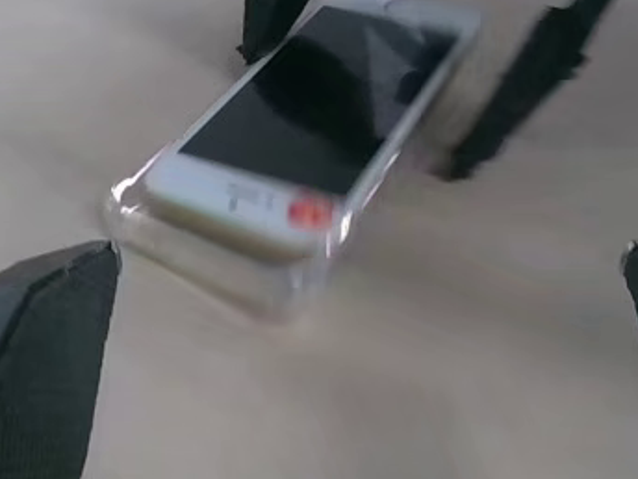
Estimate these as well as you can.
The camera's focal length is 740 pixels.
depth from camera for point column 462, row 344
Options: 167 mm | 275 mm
167 mm
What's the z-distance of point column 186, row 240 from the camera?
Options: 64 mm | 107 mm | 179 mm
179 mm
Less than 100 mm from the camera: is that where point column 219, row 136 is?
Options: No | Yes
No
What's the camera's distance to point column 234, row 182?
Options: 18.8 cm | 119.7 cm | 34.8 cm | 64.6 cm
18.8 cm
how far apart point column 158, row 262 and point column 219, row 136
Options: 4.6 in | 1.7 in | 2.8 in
1.7 in
